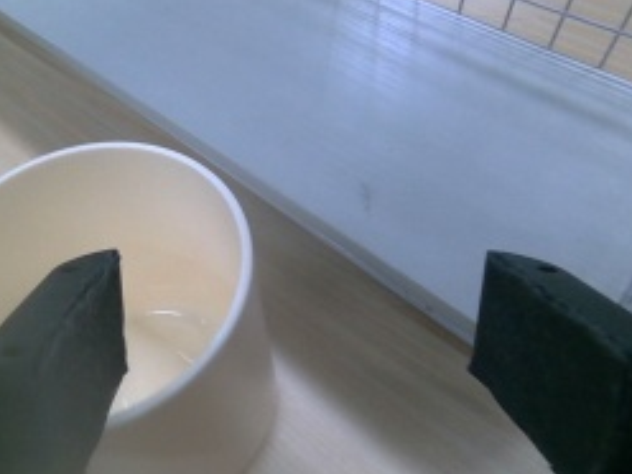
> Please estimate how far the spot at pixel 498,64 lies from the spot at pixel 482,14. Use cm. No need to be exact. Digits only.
6
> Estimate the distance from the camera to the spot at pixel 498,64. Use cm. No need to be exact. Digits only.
28
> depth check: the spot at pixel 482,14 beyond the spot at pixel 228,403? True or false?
true
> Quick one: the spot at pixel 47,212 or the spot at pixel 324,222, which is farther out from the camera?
spot at pixel 324,222
